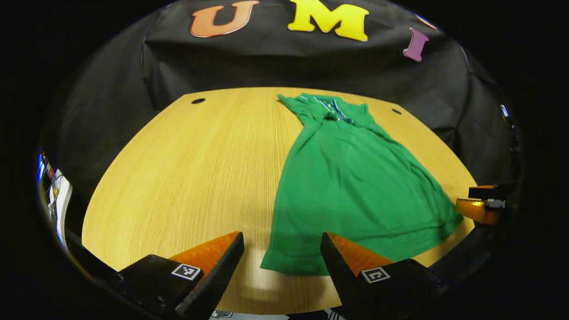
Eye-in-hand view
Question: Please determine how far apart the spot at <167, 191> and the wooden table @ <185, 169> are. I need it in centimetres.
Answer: 5.7 cm or so.

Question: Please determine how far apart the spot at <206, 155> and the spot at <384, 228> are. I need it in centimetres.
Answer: 33.3 cm or so.

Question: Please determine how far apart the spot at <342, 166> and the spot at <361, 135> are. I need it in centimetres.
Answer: 13.8 cm or so.

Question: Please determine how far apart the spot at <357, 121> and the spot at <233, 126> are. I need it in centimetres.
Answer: 32.4 cm or so.

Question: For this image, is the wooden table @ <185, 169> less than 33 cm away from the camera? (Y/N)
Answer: Y

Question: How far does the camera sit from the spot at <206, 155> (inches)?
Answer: It's roughly 9.7 in from the lens.

